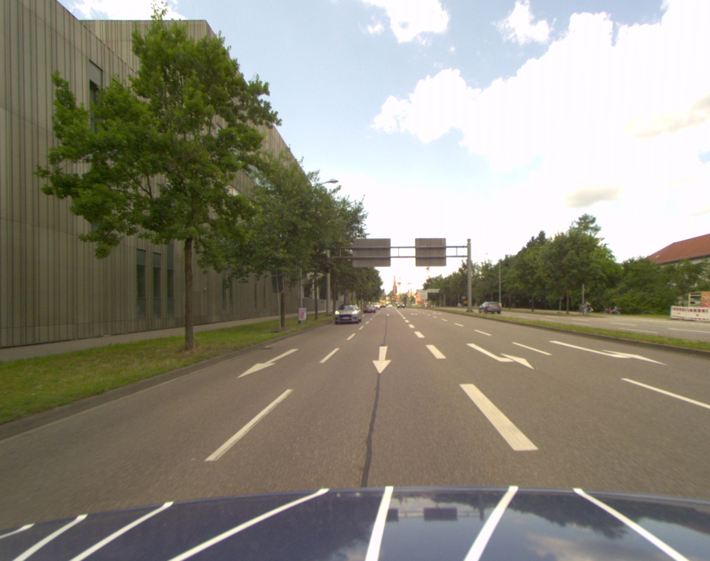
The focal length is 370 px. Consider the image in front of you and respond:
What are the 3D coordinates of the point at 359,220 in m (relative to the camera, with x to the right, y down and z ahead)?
(0.87, -6.42, 40.81)

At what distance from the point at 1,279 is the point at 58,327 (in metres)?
2.78

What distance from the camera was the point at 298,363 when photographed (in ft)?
34.3

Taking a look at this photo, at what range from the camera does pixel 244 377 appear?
886cm

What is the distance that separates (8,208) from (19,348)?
4859 millimetres

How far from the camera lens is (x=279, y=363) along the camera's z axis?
1083 cm

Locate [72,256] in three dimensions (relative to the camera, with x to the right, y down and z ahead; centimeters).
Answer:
(-1142, -93, 1644)

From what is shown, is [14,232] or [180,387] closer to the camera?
[180,387]

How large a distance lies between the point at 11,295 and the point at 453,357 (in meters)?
15.1

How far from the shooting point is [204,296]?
2674 cm

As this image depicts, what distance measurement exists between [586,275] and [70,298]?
40959 millimetres

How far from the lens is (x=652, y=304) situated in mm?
37458

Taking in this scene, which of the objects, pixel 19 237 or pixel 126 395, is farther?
pixel 19 237

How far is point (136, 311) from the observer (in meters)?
19.9

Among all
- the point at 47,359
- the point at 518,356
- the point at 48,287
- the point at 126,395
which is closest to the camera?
the point at 126,395

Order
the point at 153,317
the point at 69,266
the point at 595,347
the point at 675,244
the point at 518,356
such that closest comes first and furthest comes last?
the point at 518,356, the point at 595,347, the point at 69,266, the point at 153,317, the point at 675,244

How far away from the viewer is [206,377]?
902 centimetres

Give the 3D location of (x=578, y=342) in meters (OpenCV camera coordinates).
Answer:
(7.79, 2.13, 11.88)

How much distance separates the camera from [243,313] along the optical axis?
1322 inches

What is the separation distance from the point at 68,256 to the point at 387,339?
13.4 meters

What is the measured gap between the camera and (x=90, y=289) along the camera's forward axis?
17200 mm

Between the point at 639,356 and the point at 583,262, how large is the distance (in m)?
33.2

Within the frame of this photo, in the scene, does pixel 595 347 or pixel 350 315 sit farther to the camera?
pixel 350 315
